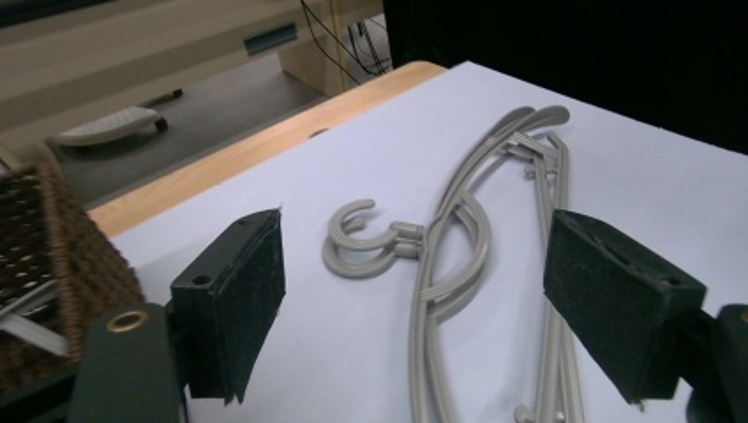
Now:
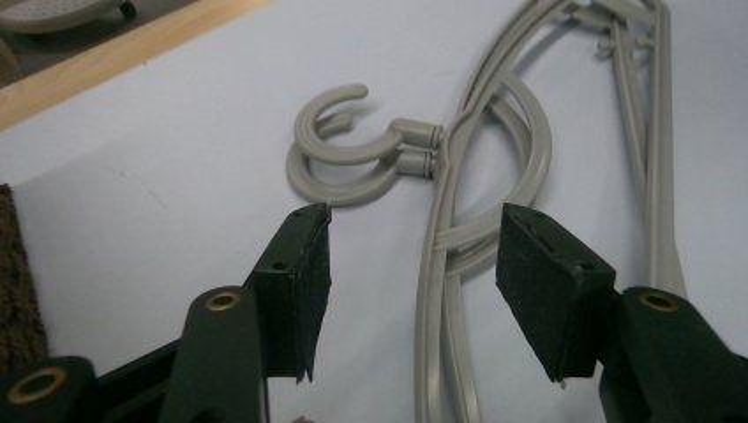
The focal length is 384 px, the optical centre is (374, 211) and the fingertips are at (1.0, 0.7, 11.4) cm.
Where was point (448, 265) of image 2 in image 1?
[428, 311]
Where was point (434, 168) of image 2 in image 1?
[419, 251]
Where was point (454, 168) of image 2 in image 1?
[431, 250]
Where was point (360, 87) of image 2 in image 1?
[370, 200]
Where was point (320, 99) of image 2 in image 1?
[344, 208]
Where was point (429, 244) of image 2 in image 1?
[416, 297]
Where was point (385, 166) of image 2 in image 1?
[387, 252]
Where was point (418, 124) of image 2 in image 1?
[408, 224]
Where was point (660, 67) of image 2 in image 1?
[560, 185]
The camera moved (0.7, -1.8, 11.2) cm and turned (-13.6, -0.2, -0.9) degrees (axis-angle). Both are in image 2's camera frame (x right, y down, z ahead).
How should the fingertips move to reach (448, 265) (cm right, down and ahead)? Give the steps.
Same point in image 1: (428, 311)
Lens distortion: small
With the camera's turn undone = (428, 311) rotated by (13.6, 0.2, 0.9) degrees = (427, 219)
Disparity in y = 219 − 265 = -46 px
Pixels from centre = 219 − 211 = 8 px
Depth = (focal length × move down − pixels from centre × move ahead) / disparity = (384 × (-1.8) − 8 × 11.2) / (-46) = (-691.2 − 89.6) / (-46) = -780.8 / (-46) = 17.0 cm
Right of the camera = (x − centre x) × depth / focal length = (448 − 374) × 17.0 / 384 = 3.3 cm
Down from the camera = (y − centre y) × depth / focal length = (265 − 211) × 17.0 / 384 = 2.4 cm
Offset = (right, down, depth) − fingertips = (3.3, 2.4, 17.0) − (1.0, 0.7, 11.4) = (2.3, 1.7, 5.6) cm
Between the fingers? no
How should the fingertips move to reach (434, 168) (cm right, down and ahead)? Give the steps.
Same point in image 1: (419, 251)
Lens distortion: small
With the camera's turn undone = (419, 251) rotated by (13.6, 0.2, 0.9) degrees = (421, 160)
Disparity in x = 421 − 434 = -13 px
Pixels from centre = 421 − 374 = 47 px
Depth = (focal length × move right − pixels from centre × move ahead) / disparity = (384 × 0.7 − 47 × 11.2) / (-13) = (268.8 − 526.4) / (-13) = -257.6 / (-13) = 19.8 cm
Right of the camera = (x − centre x) × depth / focal length = (434 − 374) × 19.8 / 384 = 3.1 cm
Down from the camera = (y − centre y) × depth / focal length = (168 − 211) × 19.8 / 384 = -2.2 cm
Offset = (right, down, depth) − fingertips = (3.1, -2.2, 19.8) − (1.0, 0.7, 11.4) = (2.1, -2.9, 8.4) cm
Between the fingers? no
